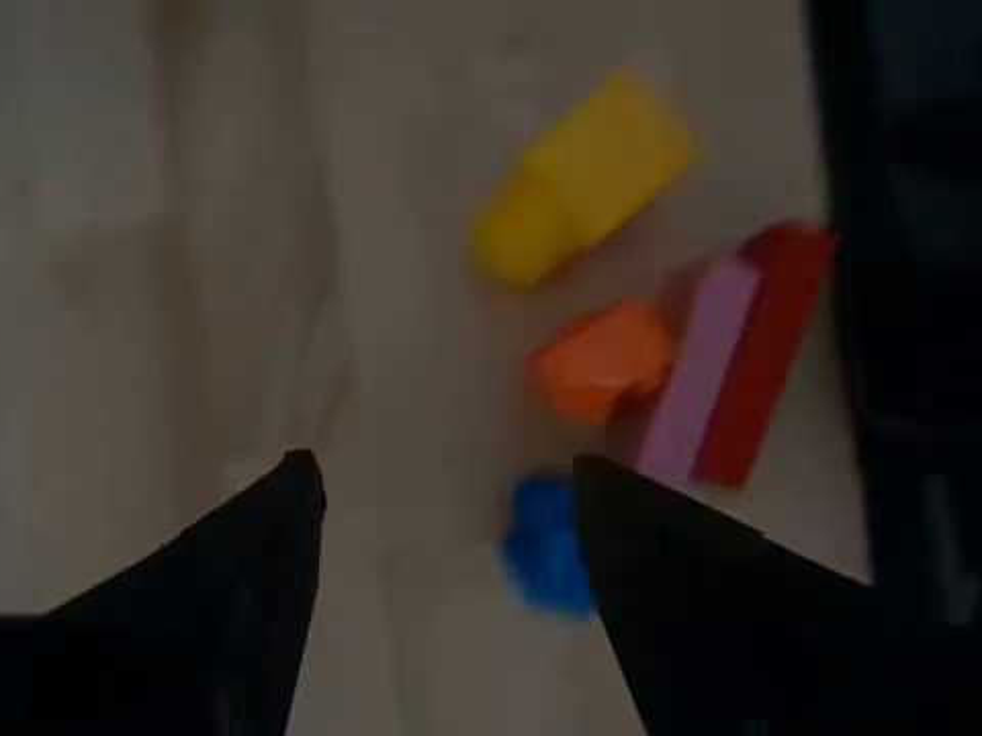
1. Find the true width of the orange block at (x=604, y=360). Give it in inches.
1.5
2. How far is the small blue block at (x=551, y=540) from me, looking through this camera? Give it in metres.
0.176
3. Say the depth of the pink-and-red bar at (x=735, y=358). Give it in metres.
0.185
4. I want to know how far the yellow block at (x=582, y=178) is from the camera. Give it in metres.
0.178
